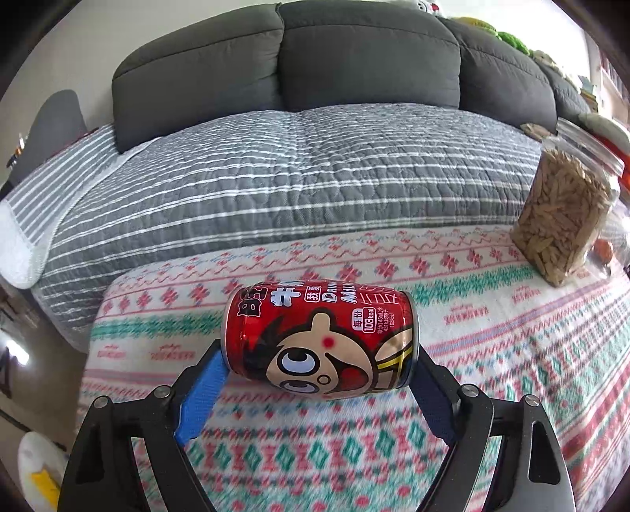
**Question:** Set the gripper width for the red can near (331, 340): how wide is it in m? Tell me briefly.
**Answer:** Close to 0.052 m.

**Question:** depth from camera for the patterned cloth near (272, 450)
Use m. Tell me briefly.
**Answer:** Maybe 0.103 m.

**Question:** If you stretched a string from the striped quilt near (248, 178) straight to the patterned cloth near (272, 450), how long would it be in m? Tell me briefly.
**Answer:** ~0.223 m

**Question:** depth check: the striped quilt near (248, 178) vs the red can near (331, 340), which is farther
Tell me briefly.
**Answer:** I think the striped quilt.

